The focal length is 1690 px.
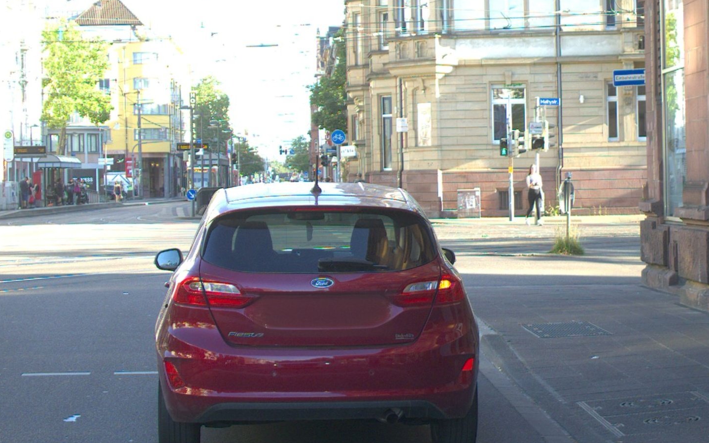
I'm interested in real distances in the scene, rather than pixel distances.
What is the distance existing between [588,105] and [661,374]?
46.6m

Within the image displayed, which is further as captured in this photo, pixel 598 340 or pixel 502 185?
pixel 502 185

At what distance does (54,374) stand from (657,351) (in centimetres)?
479

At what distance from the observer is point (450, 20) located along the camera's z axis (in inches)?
2291

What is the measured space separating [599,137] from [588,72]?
2273mm

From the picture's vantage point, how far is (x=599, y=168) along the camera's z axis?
5830 cm

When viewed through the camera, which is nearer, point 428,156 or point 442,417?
point 442,417

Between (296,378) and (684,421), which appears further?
(684,421)

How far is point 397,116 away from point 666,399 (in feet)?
180

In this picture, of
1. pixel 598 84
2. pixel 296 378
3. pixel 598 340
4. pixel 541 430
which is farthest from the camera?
pixel 598 84

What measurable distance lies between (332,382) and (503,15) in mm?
51482

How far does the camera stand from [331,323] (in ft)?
26.9

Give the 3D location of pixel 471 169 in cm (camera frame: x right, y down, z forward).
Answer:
(408, -181, 5892)

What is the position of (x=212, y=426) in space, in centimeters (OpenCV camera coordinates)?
(-69, 98, 818)

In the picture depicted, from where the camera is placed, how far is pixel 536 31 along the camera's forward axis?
5854cm

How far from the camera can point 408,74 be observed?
59.8 meters

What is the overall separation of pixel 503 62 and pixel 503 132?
7.88ft

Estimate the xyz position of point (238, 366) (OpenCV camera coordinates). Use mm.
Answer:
(-557, 695, 8179)

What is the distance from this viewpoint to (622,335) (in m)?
14.9

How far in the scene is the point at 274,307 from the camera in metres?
8.19

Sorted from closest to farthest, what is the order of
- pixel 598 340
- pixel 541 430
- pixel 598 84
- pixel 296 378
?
pixel 296 378
pixel 541 430
pixel 598 340
pixel 598 84

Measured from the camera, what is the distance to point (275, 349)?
819 cm

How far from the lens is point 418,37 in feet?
194
